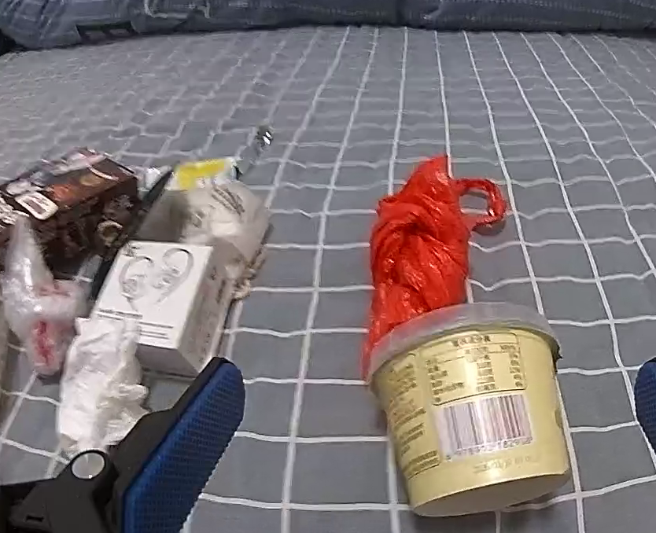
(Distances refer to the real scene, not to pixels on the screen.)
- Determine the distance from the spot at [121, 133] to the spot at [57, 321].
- About 32.9 cm apart.
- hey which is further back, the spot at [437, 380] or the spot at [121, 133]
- The spot at [121, 133], I'd say.
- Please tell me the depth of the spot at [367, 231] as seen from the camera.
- About 35.1 cm from the camera.
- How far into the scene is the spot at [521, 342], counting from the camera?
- Looks like 17.6 cm.
